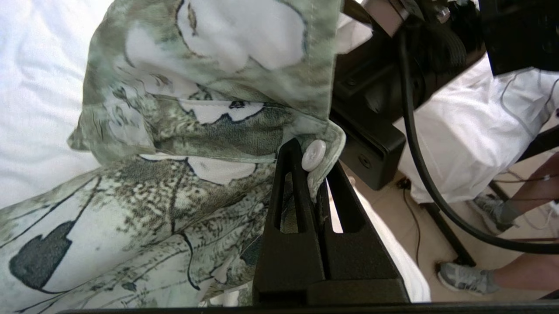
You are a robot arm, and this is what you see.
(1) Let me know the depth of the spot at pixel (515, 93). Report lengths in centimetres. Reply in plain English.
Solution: The spot at pixel (515, 93) lies at roughly 95.1 cm from the camera.
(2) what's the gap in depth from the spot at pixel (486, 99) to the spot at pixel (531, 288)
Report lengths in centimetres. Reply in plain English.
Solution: With the spot at pixel (486, 99) set to zero depth, the spot at pixel (531, 288) sits at 19.0 cm.
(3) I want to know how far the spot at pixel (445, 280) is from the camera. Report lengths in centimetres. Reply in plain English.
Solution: The distance between the lens and the spot at pixel (445, 280) is 125.3 cm.
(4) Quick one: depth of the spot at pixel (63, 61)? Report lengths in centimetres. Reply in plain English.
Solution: Judging by eye, the spot at pixel (63, 61) is 45.5 cm from the camera.
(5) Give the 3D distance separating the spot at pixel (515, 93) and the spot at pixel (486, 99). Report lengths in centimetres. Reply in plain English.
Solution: The actual distance between the spot at pixel (515, 93) and the spot at pixel (486, 99) is close to 14.0 cm.
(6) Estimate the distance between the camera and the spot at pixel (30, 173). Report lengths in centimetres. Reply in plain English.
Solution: Along the camera's viewing axis, the spot at pixel (30, 173) is 37.3 cm out.
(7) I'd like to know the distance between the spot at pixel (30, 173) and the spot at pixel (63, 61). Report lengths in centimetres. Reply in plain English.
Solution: distance from the spot at pixel (30, 173) to the spot at pixel (63, 61) is roughly 19.7 cm
